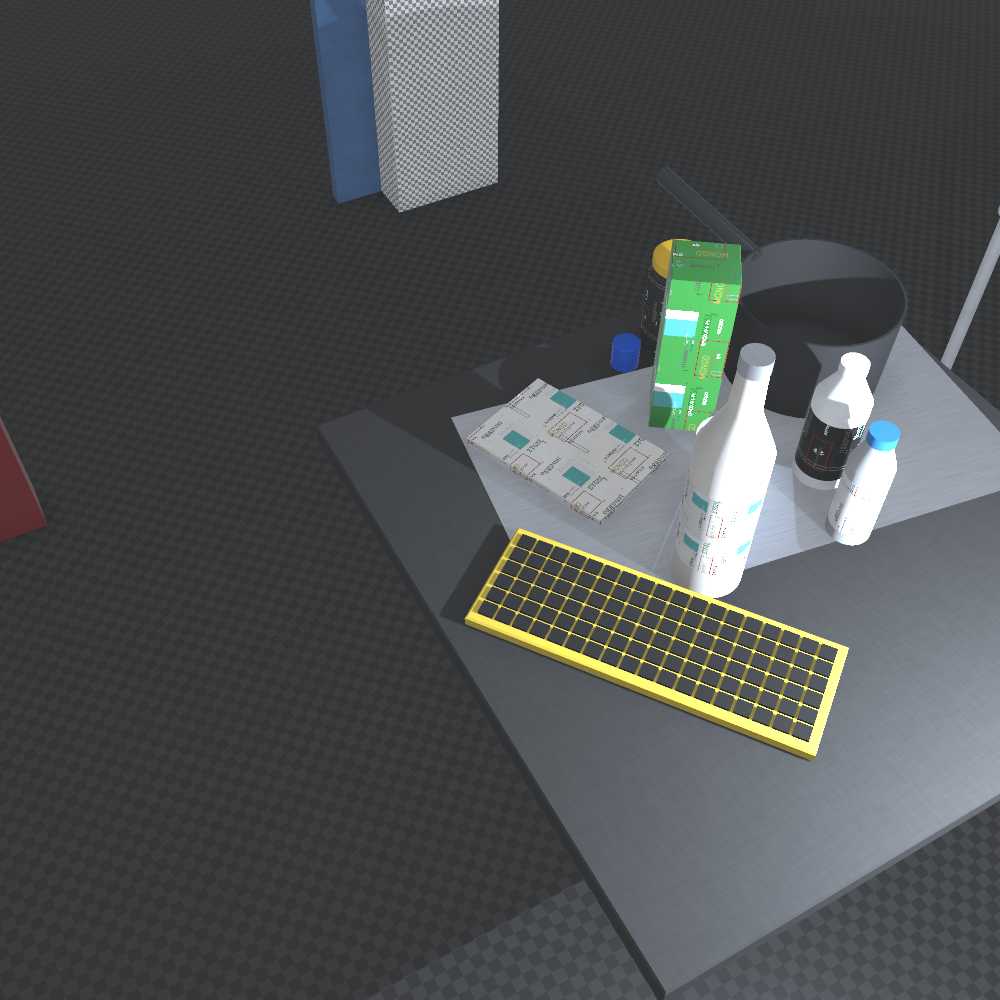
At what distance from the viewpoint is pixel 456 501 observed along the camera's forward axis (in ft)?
4.054

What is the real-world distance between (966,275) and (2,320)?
242.9cm

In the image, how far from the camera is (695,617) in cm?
111.6

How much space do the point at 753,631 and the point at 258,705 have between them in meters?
1.187

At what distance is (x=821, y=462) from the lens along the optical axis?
122.0cm

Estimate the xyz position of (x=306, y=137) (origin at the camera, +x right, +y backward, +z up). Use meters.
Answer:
(-0.568, -3.274, 1.064)

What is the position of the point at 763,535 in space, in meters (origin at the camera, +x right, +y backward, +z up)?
(0.285, -1.207, -0.038)

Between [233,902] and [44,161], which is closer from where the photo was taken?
[233,902]

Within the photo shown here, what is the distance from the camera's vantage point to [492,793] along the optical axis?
6.331 ft

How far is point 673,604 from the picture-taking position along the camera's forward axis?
113.0 centimetres

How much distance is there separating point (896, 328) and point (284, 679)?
4.234 ft

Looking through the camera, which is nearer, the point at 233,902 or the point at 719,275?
the point at 719,275

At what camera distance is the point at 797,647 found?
109.7cm

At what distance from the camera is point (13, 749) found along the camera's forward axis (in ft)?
6.484

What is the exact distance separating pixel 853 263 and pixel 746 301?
0.134 meters

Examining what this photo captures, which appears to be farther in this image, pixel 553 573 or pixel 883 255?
pixel 883 255

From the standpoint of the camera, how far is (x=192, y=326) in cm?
272.1

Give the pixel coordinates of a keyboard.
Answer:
(662, 641)
